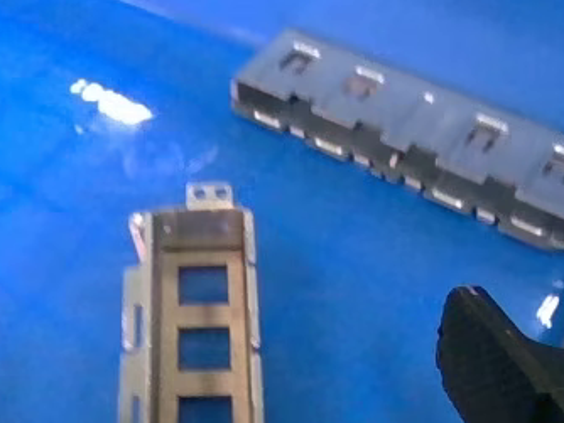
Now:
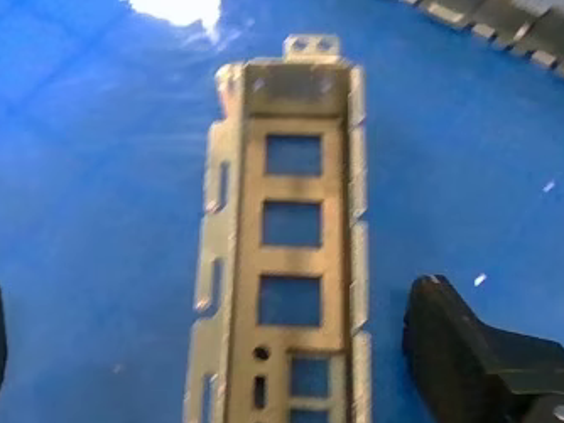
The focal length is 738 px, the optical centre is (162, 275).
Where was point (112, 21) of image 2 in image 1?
[39, 166]
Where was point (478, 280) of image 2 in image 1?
[365, 389]
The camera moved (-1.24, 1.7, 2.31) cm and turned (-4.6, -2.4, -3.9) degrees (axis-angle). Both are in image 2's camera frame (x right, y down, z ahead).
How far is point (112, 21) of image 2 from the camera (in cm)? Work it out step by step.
Match in image 1: (39, 166)
Lens distortion: small
With the camera's turn undone = (39, 166) rotated by (4.6, 2.4, 3.9) degrees = (79, 98)
Disparity in y = 98 − 21 = 77 px
Pixels from centre = 98 − 275 = -177 px
Depth = (focal length × move down − pixels from centre × move ahead) ÷ disparity = (738 × 1.7 − (-177) × 2.31) ÷ 77 = (1254.6 − (-408.87)) ÷ 77 = 1663.47 ÷ 77 = 21.6 cm
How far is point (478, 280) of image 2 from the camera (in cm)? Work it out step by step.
Match in image 1: (365, 389)
Lens distortion: small
With the camera's turn undone = (365, 389) rotated by (4.6, 2.4, 3.9) degrees = (390, 345)
Disparity in x = 390 − 478 = -88 px
Pixels from centre = 390 − 162 = 228 px
Depth = (focal length × move right − pixels from centre × move ahead) ÷ disparity = (738 × (-1.24) − 228 × 2.31) ÷ (-88) = (-915.12 − 526.68) ÷ (-88) = -1441.8 ÷ (-88) = 16.4 cm
